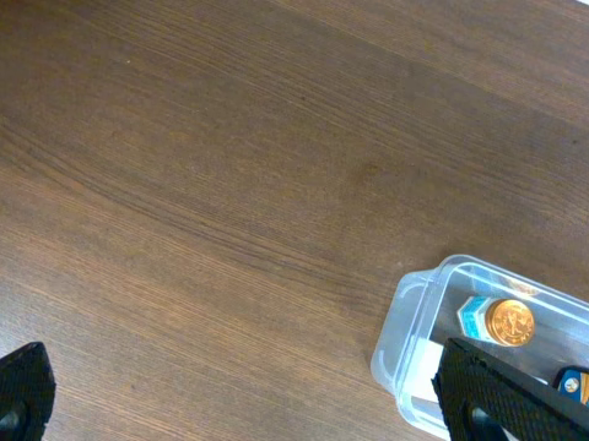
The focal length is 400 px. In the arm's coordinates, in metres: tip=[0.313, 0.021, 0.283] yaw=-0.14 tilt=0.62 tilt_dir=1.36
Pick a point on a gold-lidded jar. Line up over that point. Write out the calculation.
Gold-lidded jar: at (508, 316)
Spot straight below the gripper: (233, 305)
Offset right in the picture ~ 0.235 m
Offset up in the picture ~ -0.006 m
Picture right, in the arm's axes = (cos(yaw), sin(yaw)) = (cos(-0.14), sin(-0.14)) = (0.990, -0.140)
Picture up, in the arm's axes = (-sin(yaw), cos(yaw)) = (0.140, 0.990)
Move = offset right * picture right + offset up * picture up = 0.235 * (0.990, -0.140) + (-0.006) * (0.140, 0.990) = (0.232, -0.039) m
Target = tip + move = (0.313, 0.021) + (0.232, -0.039) = (0.545, -0.018) m
Distance to move = sqrt(0.232**2 + (-0.039)**2) = 0.235 m
Lined up to begin with (within 0.02 m)? 0.235 >= 0.02, so no
